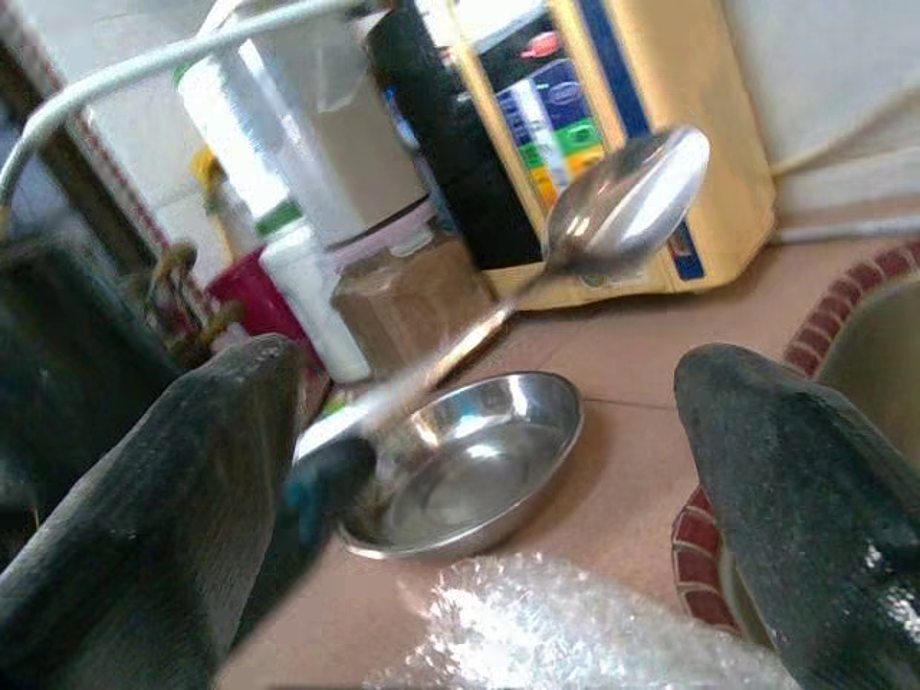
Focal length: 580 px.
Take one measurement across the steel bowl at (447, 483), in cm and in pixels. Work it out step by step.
Real span ≈ 15.5 cm
Endpoints: (358, 554), (573, 385)
Span in the image = √((573 − 358)² + (554 − 385)²) = 273 px
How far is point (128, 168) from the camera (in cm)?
76.0
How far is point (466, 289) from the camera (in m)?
0.51
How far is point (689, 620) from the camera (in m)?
0.17
